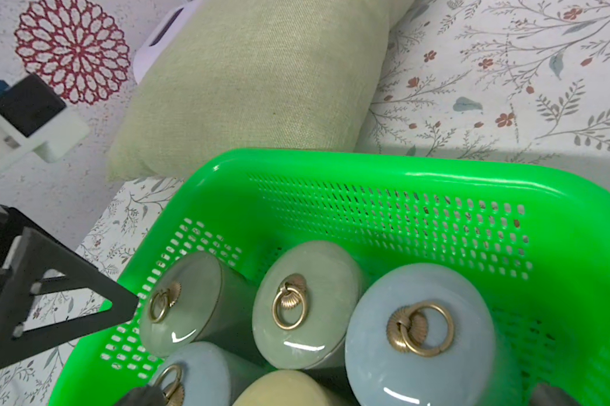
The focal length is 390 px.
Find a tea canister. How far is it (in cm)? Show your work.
Pixel: (434, 374)
Edge pixels: (360, 403), (494, 327)
Apparent size = sqrt((494 - 360)^2 + (403 - 327)^2) = 154 px
Real size ≈ 7.4 cm
Depth = focal length * real size / apparent size = 390 * 7.4 / 154 = 18.7 cm
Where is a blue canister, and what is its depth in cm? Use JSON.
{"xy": [204, 377], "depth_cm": 24.9}
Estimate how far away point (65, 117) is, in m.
0.242
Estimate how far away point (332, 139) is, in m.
0.363
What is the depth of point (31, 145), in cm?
23.2
